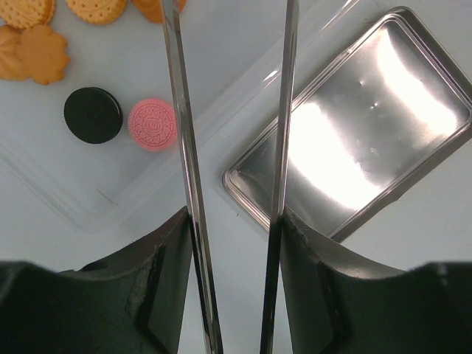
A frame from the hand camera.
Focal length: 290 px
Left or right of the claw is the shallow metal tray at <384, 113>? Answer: Right, judging by the image.
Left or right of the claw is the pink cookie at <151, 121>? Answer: Left, judging by the image.
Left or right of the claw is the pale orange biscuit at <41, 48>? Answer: Left, judging by the image.
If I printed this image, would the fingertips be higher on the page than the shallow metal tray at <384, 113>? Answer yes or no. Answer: No.
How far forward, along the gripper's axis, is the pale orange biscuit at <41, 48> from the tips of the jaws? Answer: About 13.8 cm.
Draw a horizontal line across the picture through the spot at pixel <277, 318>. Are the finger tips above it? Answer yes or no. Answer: Yes.
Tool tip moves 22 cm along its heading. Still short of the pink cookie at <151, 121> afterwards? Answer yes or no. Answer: no
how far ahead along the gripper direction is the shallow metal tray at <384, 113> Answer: It's 10.9 cm.
